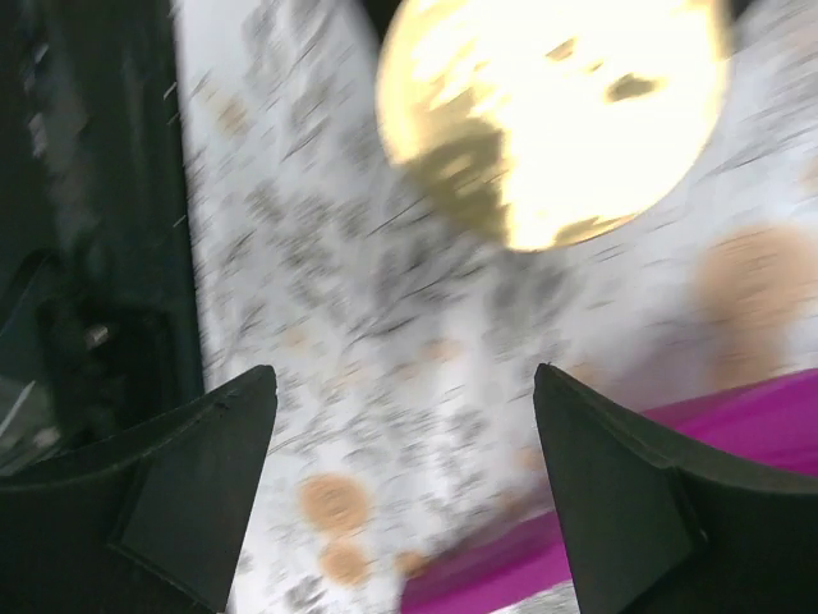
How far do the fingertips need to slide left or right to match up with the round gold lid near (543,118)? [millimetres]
35 mm right
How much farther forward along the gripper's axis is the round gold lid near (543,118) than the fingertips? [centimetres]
about 3.7 cm
